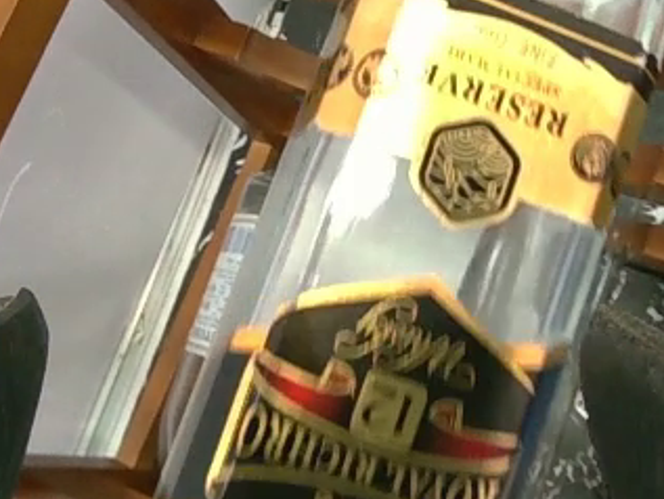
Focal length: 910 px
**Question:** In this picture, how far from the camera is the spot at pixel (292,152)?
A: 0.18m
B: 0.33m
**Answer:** A: 0.18m

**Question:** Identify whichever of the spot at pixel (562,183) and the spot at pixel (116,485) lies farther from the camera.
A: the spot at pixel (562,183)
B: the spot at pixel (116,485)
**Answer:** B: the spot at pixel (116,485)

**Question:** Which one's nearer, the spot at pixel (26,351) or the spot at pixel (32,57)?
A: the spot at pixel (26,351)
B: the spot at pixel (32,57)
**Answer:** A: the spot at pixel (26,351)

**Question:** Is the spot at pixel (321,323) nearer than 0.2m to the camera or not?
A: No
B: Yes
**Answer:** B: Yes

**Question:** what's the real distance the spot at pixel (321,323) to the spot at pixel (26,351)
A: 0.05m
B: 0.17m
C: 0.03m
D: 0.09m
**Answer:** A: 0.05m

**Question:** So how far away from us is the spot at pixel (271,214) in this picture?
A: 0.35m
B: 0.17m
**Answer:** B: 0.17m

